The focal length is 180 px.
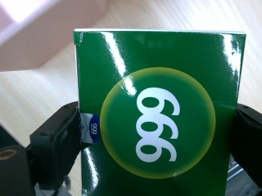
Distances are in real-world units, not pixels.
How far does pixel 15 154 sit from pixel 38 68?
220 mm

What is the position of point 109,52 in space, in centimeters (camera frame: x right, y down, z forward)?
(-0.9, -1.8, 7.1)

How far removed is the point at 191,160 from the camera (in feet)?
0.260

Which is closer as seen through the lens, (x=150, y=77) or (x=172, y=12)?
(x=150, y=77)

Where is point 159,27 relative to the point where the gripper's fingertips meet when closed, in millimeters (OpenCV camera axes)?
(29, -109, 138)

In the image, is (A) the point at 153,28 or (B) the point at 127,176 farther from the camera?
(A) the point at 153,28

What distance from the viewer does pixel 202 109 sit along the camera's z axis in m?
0.075

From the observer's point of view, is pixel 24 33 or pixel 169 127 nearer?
pixel 169 127

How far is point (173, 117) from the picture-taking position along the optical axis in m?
0.076

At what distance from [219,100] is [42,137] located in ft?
0.230

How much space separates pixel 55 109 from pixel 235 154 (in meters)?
0.245

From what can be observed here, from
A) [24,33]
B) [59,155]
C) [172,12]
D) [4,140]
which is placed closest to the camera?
[59,155]

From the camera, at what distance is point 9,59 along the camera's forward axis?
175 mm

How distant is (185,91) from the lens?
73 mm

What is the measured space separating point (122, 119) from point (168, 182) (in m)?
0.037

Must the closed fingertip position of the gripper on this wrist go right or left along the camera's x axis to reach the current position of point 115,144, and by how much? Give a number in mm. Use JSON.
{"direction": "left", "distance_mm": 19}

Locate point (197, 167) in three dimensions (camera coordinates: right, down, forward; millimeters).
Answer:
(31, 32, 80)

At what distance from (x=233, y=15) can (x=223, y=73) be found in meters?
0.237

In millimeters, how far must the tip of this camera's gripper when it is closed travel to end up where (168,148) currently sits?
37

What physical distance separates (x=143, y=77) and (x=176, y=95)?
16mm

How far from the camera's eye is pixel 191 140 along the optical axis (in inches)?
3.05

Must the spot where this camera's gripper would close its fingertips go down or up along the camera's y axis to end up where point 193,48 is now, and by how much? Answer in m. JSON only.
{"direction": "up", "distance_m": 0.028}

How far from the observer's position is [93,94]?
0.246ft

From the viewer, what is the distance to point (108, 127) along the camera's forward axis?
0.077 m

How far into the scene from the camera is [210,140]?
0.255 feet

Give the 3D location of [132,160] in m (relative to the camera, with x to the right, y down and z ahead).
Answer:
(0.001, 0.028, 0.080)

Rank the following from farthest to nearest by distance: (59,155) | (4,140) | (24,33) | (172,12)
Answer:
(4,140) > (172,12) > (24,33) > (59,155)
